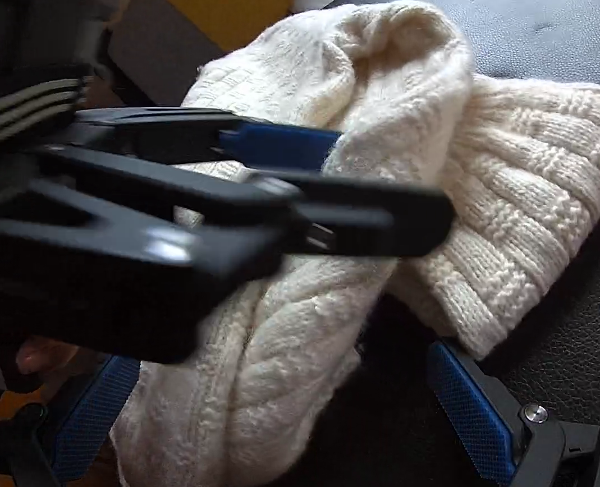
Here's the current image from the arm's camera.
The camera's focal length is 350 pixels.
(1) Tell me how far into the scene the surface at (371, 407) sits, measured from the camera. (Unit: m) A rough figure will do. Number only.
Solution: 0.13
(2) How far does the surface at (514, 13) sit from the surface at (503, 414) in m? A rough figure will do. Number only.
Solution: 0.21
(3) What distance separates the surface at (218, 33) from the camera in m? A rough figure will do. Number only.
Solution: 0.93
